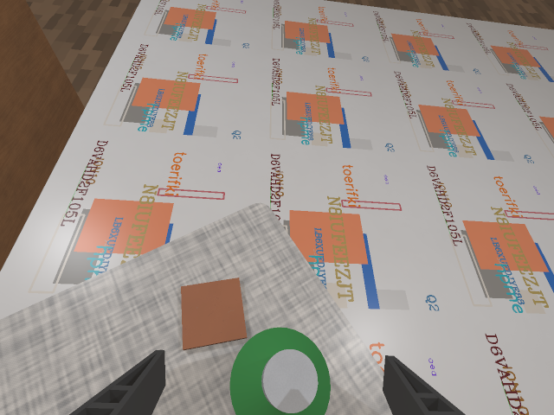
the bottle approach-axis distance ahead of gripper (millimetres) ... 27
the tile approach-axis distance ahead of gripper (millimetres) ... 163
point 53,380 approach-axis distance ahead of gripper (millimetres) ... 118
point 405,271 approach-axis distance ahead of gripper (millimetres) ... 226
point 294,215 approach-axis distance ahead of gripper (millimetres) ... 257
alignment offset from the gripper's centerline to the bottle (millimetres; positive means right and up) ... [+3, -23]
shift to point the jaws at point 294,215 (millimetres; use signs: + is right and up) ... [+22, +28]
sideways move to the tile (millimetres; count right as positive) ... -66
